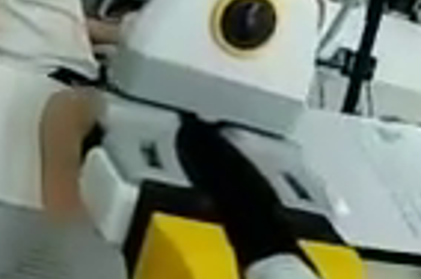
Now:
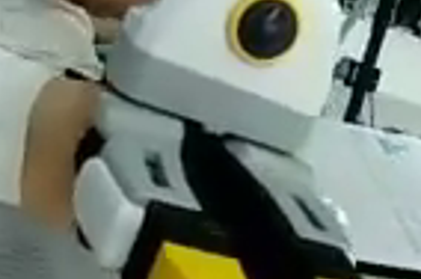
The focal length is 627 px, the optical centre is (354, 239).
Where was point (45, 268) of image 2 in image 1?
[66, 269]
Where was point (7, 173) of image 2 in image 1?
[27, 180]
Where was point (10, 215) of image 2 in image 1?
[32, 219]
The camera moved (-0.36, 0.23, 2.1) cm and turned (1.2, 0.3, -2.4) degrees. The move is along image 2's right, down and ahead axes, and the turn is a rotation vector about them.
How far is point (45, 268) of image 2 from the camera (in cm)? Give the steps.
In image 1: (66, 269)
Lens distortion: too large to triangulate
Estimated depth ≈ 29.3 cm
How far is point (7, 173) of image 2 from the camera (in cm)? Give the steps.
In image 1: (27, 180)
Lens distortion: too large to triangulate
Estimated depth ≈ 24.6 cm
